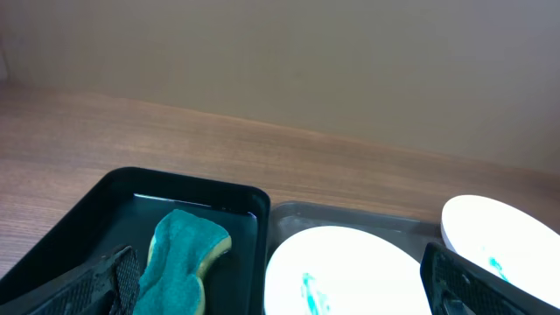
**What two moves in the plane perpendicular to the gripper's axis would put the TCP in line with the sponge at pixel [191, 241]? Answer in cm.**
left 8.4 centimetres, down 11.6 centimetres

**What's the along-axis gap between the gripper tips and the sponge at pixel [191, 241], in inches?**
about 5.3 inches

